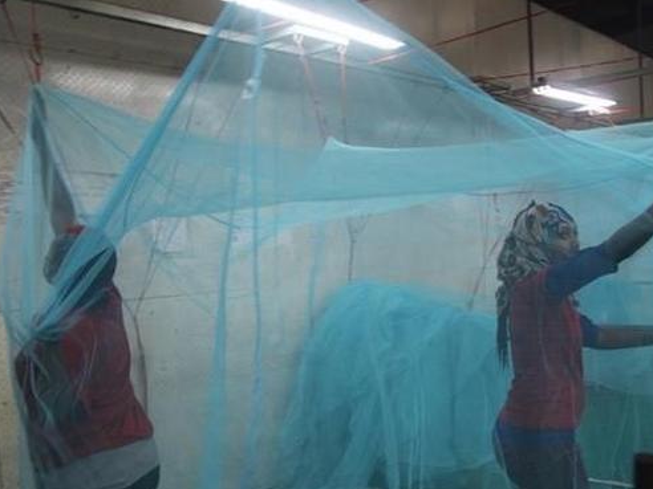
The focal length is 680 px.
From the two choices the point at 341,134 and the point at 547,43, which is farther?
the point at 547,43

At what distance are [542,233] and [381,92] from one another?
0.65 meters

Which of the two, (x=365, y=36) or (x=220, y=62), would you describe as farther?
(x=365, y=36)

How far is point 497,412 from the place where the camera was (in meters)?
2.31

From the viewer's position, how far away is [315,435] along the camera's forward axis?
335 centimetres

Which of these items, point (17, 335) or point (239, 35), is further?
point (17, 335)

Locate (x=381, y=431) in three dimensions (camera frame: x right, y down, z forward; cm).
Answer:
(27, 91, 327)

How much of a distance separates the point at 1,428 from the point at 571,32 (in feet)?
19.6

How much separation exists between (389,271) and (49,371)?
1.47 m

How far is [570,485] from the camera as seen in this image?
1.89 meters

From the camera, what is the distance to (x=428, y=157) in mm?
2164

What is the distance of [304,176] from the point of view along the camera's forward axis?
191 centimetres

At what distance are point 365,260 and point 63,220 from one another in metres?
1.26

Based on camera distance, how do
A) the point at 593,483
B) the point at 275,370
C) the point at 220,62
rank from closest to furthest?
the point at 220,62
the point at 593,483
the point at 275,370

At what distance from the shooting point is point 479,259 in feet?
8.36

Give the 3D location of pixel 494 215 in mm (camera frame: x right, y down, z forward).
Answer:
(628, -109, 2489)

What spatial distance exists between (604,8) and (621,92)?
990mm

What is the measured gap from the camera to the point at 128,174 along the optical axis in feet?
5.44

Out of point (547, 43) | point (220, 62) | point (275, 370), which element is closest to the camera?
point (220, 62)

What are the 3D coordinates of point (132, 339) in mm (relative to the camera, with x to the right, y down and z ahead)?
(-602, 299, 2169)

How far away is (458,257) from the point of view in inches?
105

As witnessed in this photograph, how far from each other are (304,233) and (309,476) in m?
1.30

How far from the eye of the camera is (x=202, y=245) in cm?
198
